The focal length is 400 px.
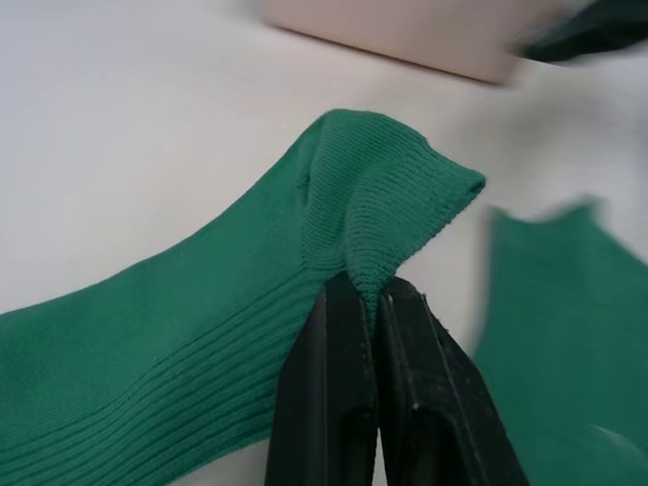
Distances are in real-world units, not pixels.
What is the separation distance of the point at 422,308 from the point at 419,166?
4.2 cm

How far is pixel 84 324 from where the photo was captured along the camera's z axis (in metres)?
0.131

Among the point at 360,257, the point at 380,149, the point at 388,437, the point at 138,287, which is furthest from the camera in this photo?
the point at 138,287

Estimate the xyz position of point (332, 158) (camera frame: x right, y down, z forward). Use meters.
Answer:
(0.002, -0.024, 0.112)

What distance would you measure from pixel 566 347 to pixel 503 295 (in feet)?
0.097

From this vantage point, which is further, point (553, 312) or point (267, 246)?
point (553, 312)

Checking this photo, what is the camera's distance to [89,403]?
110 mm

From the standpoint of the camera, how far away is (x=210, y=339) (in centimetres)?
10.1

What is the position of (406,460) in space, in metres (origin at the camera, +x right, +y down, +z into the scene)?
(0.013, 0.033, 0.060)

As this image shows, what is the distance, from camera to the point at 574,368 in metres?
0.148

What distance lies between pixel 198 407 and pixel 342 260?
5.0 centimetres

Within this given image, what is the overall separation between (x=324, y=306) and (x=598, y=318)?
0.145 m

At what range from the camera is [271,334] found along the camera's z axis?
0.318 feet

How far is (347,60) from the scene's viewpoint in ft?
1.036

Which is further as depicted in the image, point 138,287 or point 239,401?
point 138,287

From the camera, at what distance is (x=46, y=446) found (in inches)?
4.12

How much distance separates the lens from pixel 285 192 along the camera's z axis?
130mm

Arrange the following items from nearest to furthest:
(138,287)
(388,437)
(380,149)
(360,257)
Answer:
1. (388,437)
2. (360,257)
3. (380,149)
4. (138,287)

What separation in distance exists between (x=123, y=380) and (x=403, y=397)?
0.284ft

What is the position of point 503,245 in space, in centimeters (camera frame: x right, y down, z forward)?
(8.3, 0.1, 18.3)

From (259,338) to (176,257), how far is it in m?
0.060

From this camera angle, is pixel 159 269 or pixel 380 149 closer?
pixel 380 149

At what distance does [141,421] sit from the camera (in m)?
0.099
